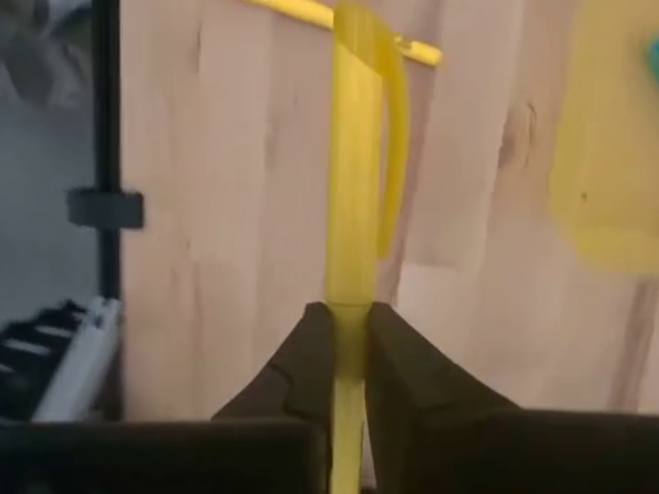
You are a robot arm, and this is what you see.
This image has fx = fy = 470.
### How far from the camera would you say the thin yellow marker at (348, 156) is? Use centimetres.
9.8 cm

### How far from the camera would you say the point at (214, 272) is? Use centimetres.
31.5 cm

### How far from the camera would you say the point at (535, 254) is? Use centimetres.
27.7 cm

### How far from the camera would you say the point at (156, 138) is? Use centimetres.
30.2 cm

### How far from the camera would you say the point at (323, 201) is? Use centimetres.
29.1 cm

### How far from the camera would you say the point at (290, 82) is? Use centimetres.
28.0 cm

